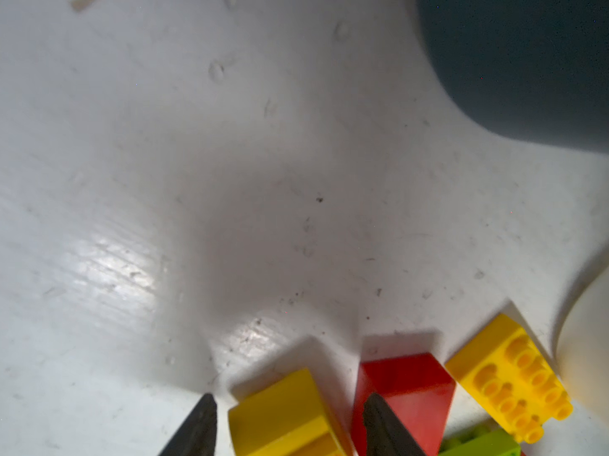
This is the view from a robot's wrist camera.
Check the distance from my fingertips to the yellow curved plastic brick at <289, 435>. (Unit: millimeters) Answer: ~7 mm
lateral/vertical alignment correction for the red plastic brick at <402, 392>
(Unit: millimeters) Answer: 40 mm right, then 0 mm up
